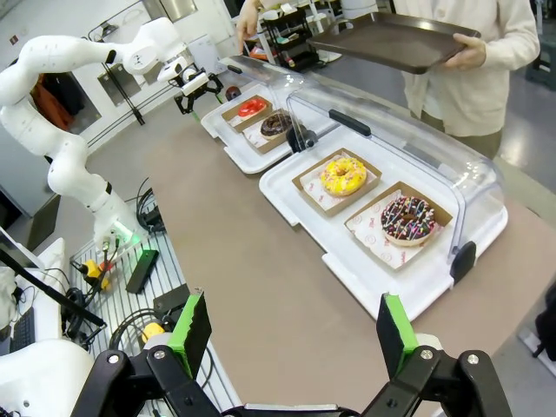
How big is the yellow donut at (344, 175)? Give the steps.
Real size ≈ 9.2 cm
Edge pixels: (323, 186), (364, 166)
Size in the image = sqrt((364 - 323)^2 + (186 - 166)^2) = 46 px
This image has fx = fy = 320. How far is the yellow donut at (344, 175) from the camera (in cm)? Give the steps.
Depth = focal length * real size / size in the image = 320 * 9.2 / 46 = 64.0 cm
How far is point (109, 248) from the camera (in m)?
0.958
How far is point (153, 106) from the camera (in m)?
3.902
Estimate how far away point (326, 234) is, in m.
0.572
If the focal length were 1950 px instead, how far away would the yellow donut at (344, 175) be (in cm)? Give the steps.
Depth = focal length * real size / size in the image = 1950 * 9.2 / 46 = 390.0 cm
